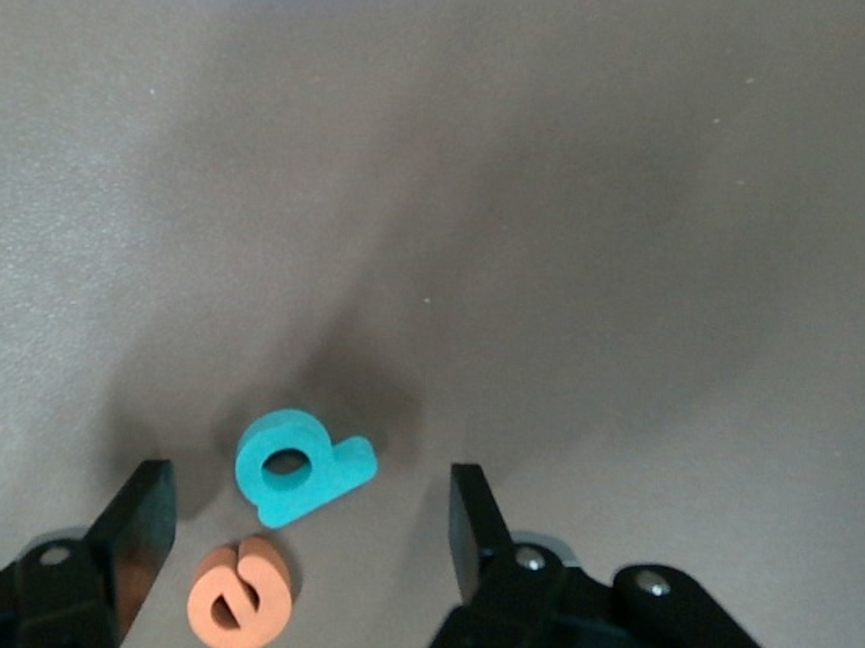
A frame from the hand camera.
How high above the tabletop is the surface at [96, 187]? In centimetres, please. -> around 0.0 cm
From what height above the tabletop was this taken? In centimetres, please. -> around 15.1 cm
